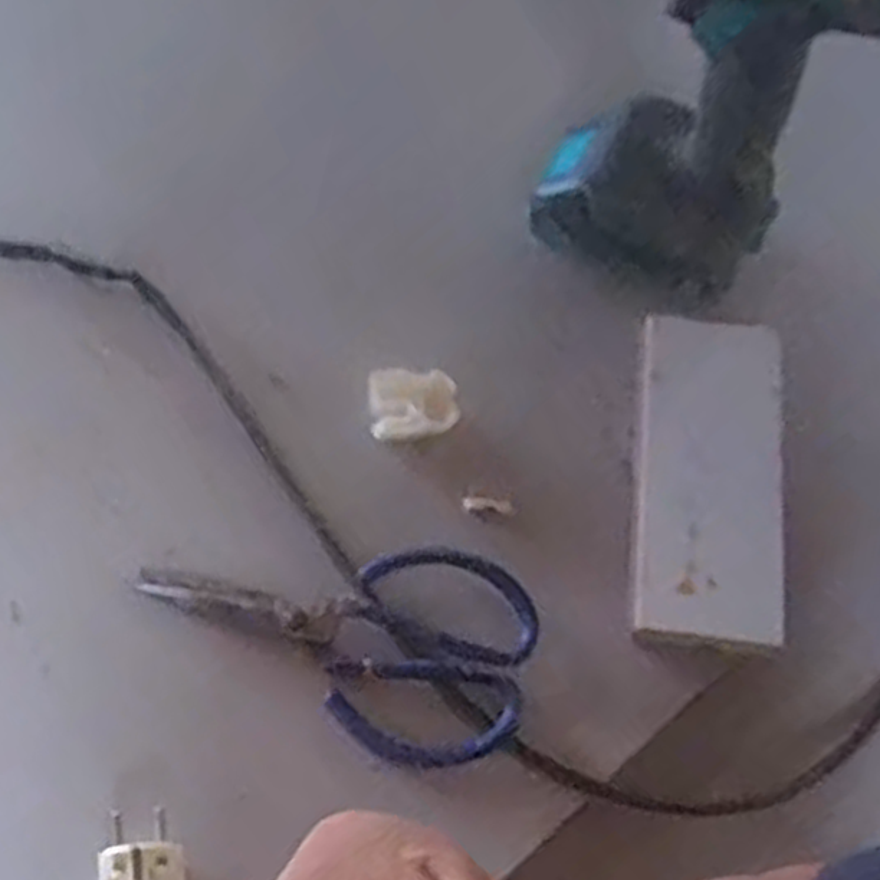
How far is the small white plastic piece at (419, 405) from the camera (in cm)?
58.5
